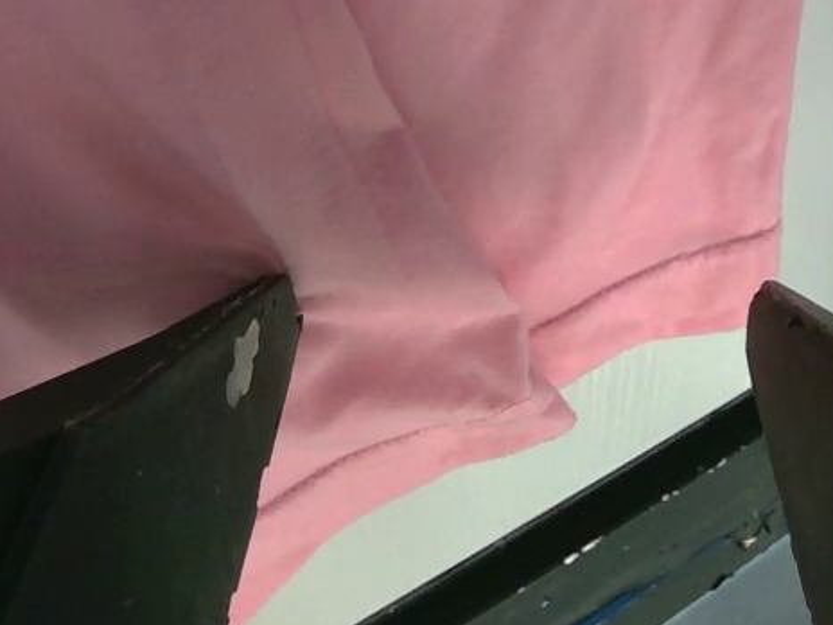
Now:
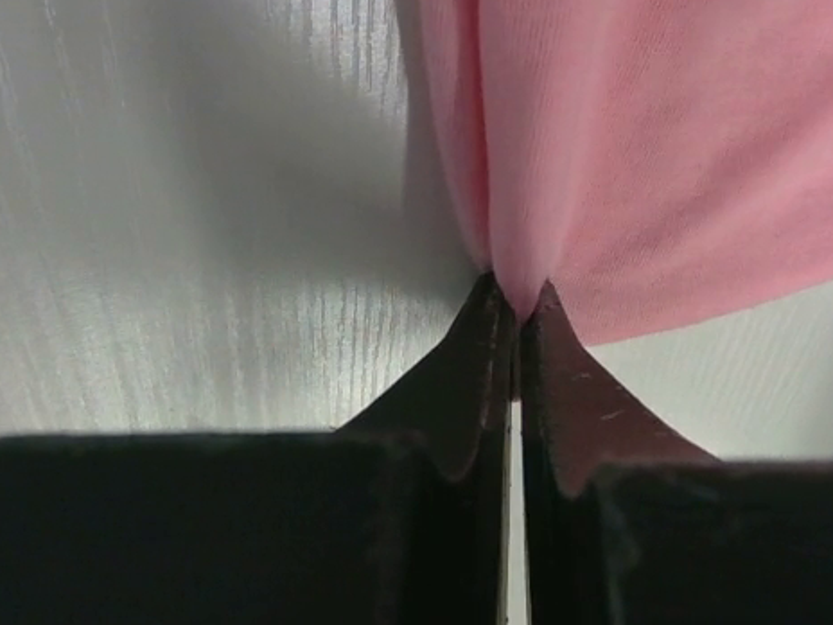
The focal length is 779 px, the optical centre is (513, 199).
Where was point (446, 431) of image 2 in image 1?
on the gripper
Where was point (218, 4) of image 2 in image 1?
out of view
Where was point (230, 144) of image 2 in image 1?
out of view
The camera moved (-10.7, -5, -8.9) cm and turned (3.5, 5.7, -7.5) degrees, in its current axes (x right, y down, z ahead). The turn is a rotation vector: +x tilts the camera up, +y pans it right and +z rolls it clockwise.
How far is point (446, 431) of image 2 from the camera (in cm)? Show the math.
In image 1: it moves with the camera, so can't triangulate
Depth ≈ 7.8 cm
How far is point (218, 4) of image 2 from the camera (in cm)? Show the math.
In image 1: out of view, so can't triangulate
Depth ≈ 9.4 cm
